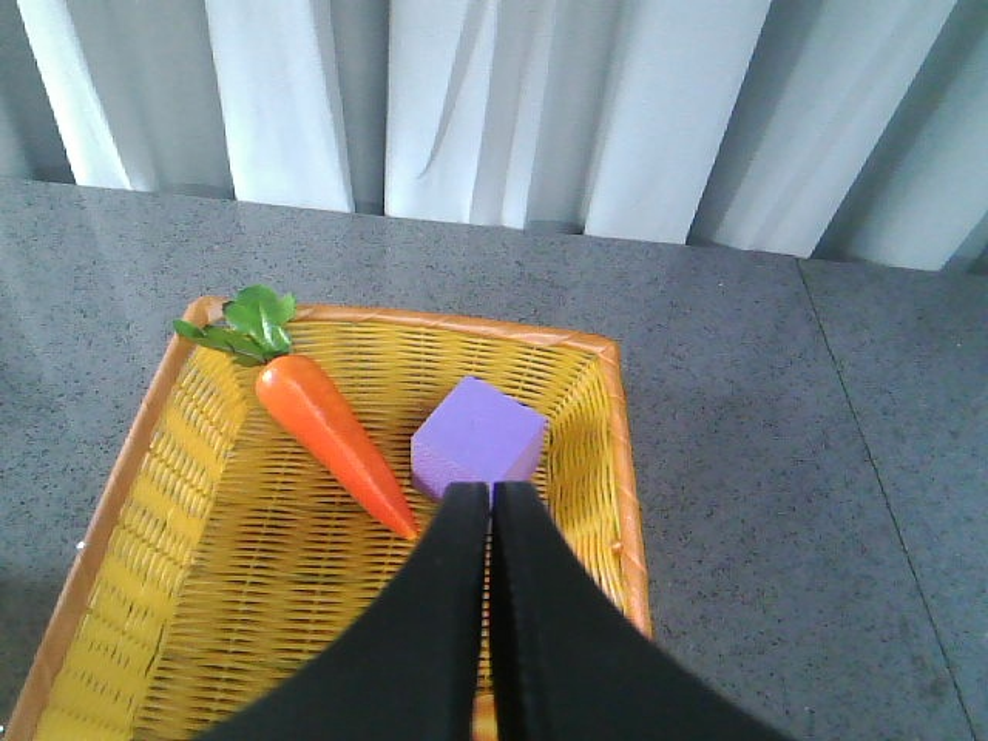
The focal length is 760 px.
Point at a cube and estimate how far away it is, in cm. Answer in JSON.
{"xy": [482, 436], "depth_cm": 45.5}
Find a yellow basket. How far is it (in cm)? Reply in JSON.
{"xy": [227, 559], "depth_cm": 45.0}
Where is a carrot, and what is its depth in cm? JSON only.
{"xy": [303, 400], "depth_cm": 46.4}
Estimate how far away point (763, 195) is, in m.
0.66
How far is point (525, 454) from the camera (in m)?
0.46
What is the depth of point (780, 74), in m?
0.59
